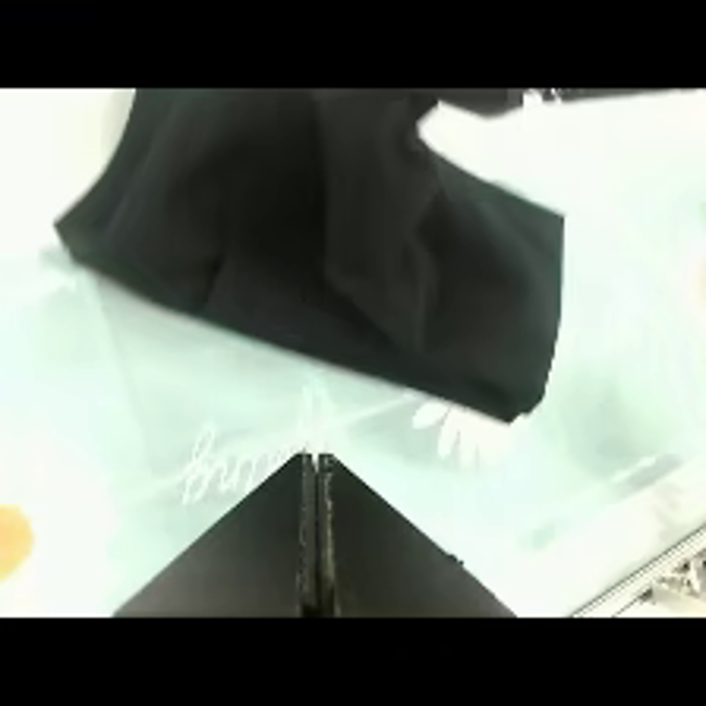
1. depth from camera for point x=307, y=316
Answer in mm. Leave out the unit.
451
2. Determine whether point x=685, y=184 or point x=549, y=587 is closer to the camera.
point x=549, y=587
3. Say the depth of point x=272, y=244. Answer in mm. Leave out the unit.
442
